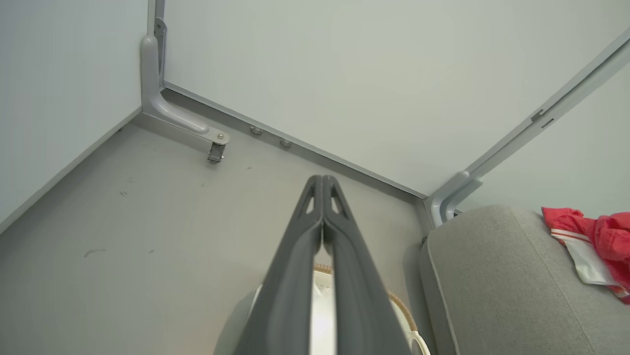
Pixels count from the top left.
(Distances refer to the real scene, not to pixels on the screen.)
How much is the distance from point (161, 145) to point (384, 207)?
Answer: ~76.5 centimetres
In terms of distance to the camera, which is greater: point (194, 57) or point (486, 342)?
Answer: point (194, 57)
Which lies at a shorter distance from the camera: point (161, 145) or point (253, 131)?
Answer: point (161, 145)
